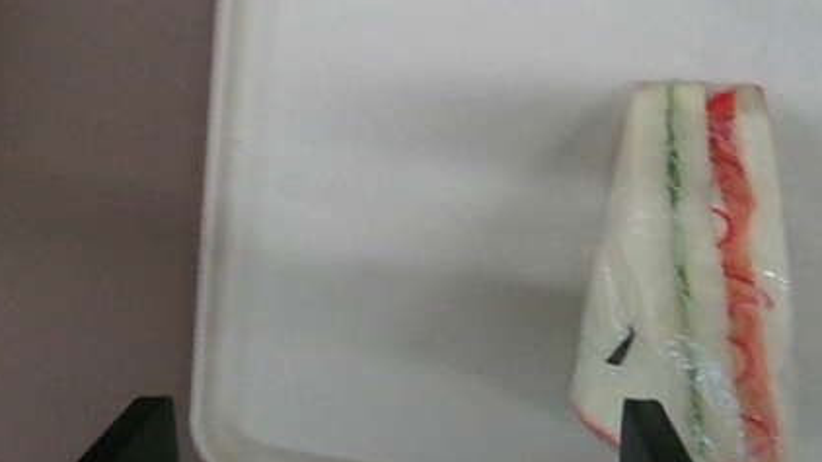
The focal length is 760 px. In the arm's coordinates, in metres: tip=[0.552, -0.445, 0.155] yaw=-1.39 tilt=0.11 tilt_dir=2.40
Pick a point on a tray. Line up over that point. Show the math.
Tray: pixel (398, 195)
Spot straight below the gripper: (462, 208)
Offset right in the picture ≈ -0.027 m
Offset up in the picture ≈ 0.005 m
Picture right, in the arm's axes = (cos(yaw), sin(yaw)) = (cos(-1.39), sin(-1.39)) = (0.180, -0.984)
Picture up, in the arm's axes = (-sin(yaw), cos(yaw)) = (0.984, 0.180)
Move = offset right × picture right + offset up × picture up = -0.027 × (0.180, -0.984) + 0.005 × (0.984, 0.180) = (0.000, 0.027) m
New position = tip + move = (0.552, -0.445) + (0.000, 0.027) = (0.552, -0.418) m
Distance to move = √(0.000² + 0.027²) = 0.027 m
Lined up before the move (within 0.02 m)? 0.027 ≥ 0.02, so no
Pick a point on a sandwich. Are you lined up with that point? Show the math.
Sandwich: pixel (700, 295)
Spot straight below the gripper: (462, 208)
Offset right in the picture ≈ 0.080 m
Offset up in the picture ≈ -0.006 m
Picture right, in the arm's axes = (cos(yaw), sin(yaw)) = (cos(-1.39), sin(-1.39)) = (0.180, -0.984)
Picture up, in the arm's axes = (-sin(yaw), cos(yaw)) = (0.984, 0.180)
Move = offset right × picture right + offset up × picture up = 0.080 × (0.180, -0.984) + (-0.006) × (0.984, 0.180) = (0.008, -0.080) m
New position = tip + move = (0.552, -0.445) + (0.008, -0.080) = (0.560, -0.525) m
Distance to move = √(0.008² + (-0.080)²) = 0.080 m
Lined up (within 0.02 m)? 0.080 ≥ 0.02, so no
